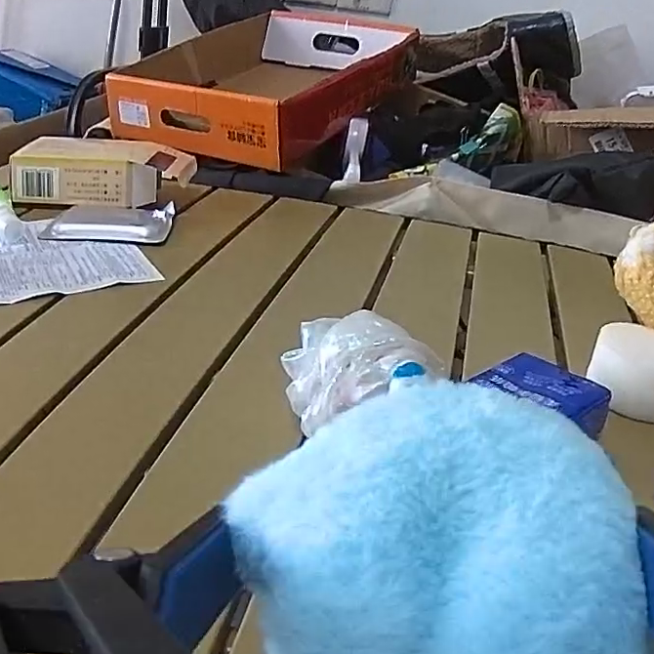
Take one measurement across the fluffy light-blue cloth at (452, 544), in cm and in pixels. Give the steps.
True size ≈ 7.2 cm
Edge pixels: (241, 580), (637, 513)
Size in the image = sqrt((637 - 241)^2 + (580 - 513)^2) = 402 px
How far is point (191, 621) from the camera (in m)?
0.105
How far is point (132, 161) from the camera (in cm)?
52.4
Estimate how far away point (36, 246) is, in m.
0.451
